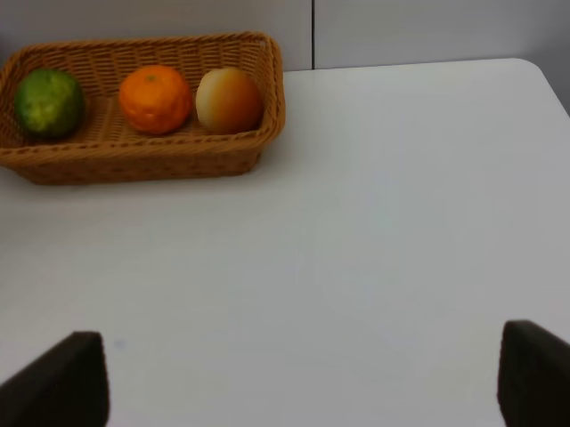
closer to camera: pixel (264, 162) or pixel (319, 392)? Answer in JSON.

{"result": "pixel (319, 392)"}

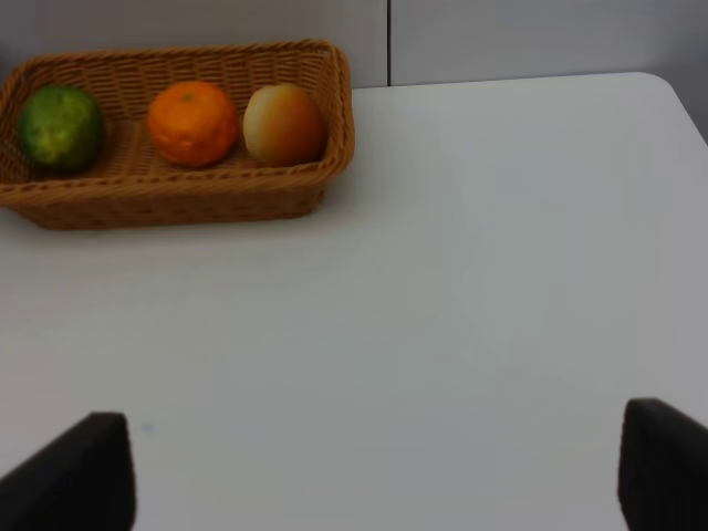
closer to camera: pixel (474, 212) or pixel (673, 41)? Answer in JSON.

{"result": "pixel (474, 212)"}

